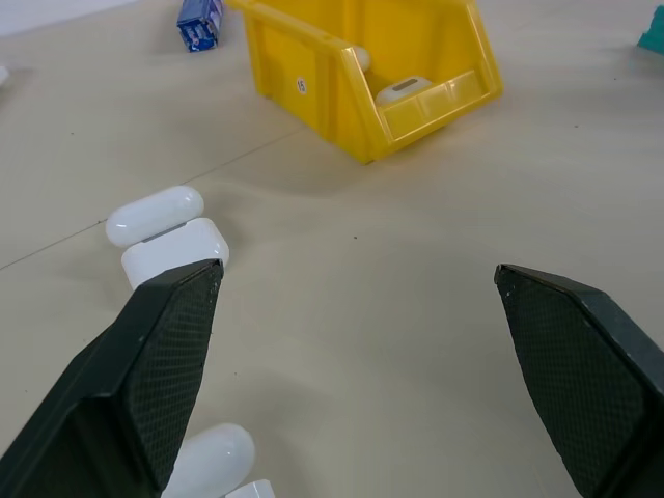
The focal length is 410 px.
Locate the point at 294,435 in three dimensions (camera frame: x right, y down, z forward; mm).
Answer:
(-14, 74, 165)

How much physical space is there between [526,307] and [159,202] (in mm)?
202

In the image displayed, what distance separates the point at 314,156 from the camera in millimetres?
309

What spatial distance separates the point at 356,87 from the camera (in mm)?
248

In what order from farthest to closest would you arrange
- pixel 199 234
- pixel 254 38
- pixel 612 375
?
1. pixel 254 38
2. pixel 199 234
3. pixel 612 375

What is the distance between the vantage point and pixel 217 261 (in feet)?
0.34

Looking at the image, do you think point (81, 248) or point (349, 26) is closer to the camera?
point (81, 248)

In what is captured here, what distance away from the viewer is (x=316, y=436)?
16.4 centimetres

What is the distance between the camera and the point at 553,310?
7.7 centimetres

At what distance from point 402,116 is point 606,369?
238 millimetres

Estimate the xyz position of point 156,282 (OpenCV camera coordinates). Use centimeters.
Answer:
(-3.3, 0.6, 7.8)

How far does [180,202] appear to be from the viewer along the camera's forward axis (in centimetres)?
23.3

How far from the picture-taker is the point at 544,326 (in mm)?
81

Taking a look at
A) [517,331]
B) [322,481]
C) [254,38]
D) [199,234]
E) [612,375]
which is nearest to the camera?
[612,375]

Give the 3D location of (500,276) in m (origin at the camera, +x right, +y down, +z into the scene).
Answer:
(0.043, 0.006, 0.102)

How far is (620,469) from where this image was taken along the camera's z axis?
0.06 meters

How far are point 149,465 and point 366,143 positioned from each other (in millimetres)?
246

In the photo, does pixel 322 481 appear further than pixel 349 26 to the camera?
No

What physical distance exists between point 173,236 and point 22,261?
4.04 inches

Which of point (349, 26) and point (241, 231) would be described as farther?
point (349, 26)

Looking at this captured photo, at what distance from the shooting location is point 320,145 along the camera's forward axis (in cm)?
31.7

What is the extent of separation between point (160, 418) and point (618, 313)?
0.08 metres
